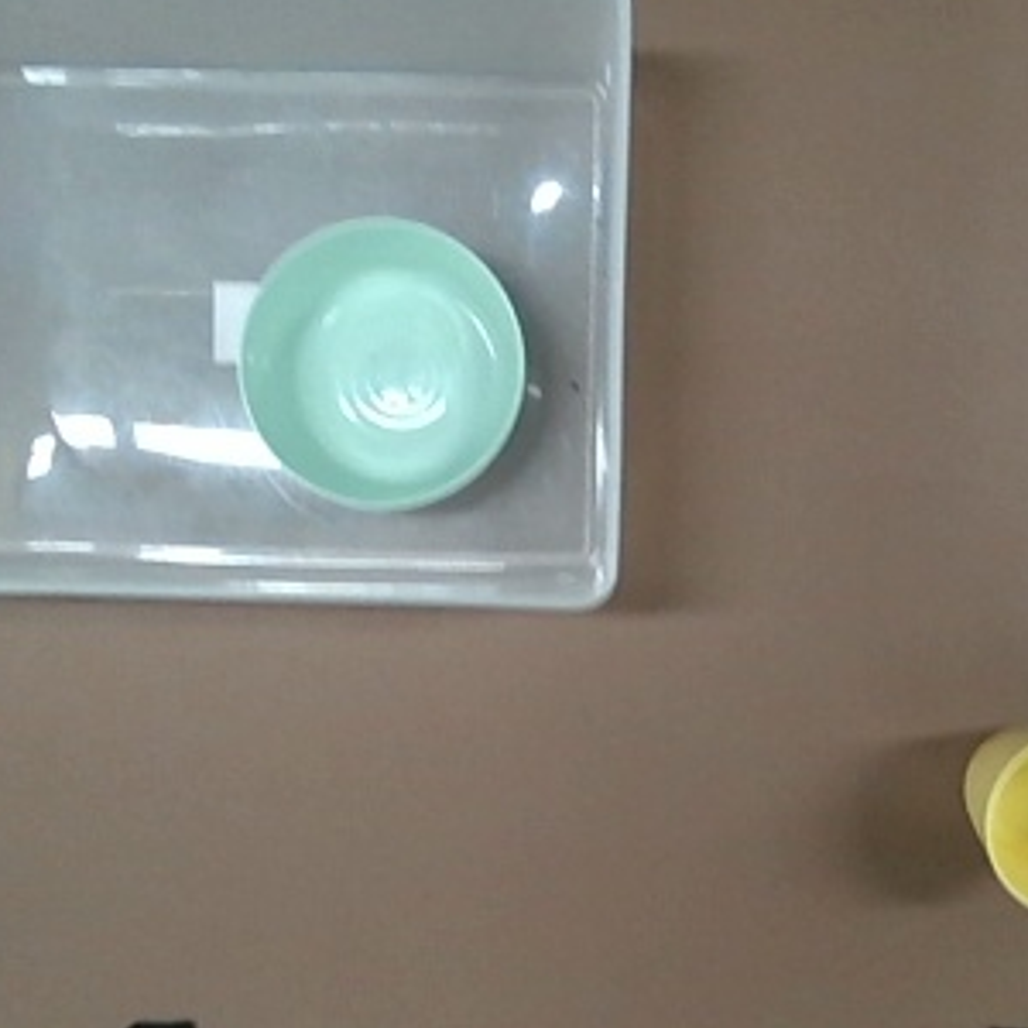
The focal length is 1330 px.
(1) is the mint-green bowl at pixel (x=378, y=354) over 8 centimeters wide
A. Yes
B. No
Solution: A
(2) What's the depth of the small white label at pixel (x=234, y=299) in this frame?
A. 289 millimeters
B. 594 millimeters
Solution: B
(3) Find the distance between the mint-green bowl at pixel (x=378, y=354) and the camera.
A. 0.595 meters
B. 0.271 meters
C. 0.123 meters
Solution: A
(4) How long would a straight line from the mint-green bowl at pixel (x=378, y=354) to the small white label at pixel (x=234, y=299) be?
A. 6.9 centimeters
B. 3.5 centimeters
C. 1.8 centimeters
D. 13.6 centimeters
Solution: A
